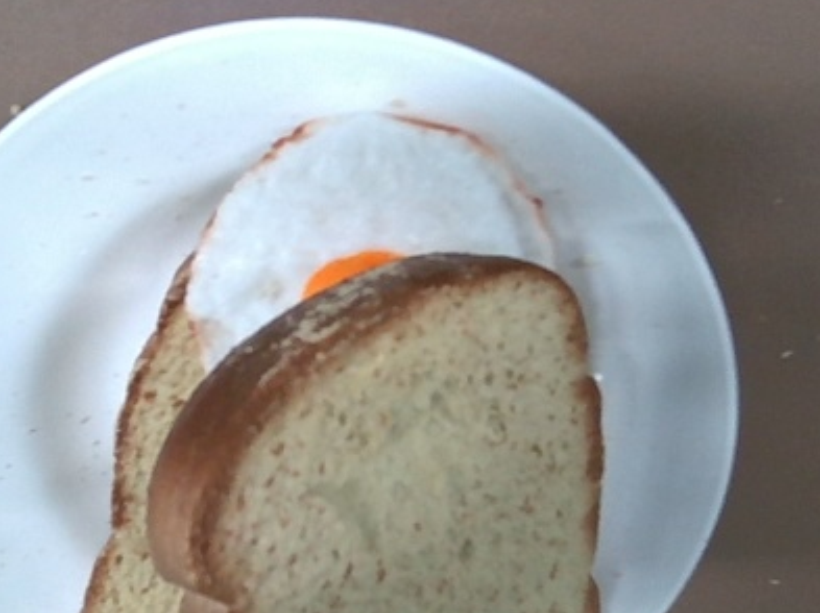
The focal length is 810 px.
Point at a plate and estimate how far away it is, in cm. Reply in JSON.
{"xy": [49, 253], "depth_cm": 19.9}
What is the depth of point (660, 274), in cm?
19.4
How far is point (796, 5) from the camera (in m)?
0.20
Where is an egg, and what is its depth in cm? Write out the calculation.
Location: (351, 194)
Endpoints: (193, 265), (509, 170)
Size in the image = √((509 - 193)² + (265 - 170)²) = 330 px
Real size ≈ 7.7 cm
Depth = focal length · real size / size in the image = 810 · 7.7 / 330 = 18.9 cm
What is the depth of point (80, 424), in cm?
23.1
